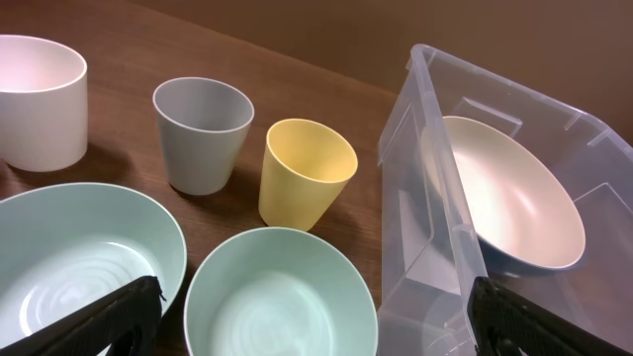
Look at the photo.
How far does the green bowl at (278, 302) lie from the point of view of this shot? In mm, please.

Approximately 243 mm.

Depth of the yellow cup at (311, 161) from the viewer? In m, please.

0.302 m from the camera.

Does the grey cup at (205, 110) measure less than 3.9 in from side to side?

yep

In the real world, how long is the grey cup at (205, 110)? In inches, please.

About 3.9 in.

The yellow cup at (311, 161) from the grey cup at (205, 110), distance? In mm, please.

My estimate is 108 mm.

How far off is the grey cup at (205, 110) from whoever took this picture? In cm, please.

29.4 cm.

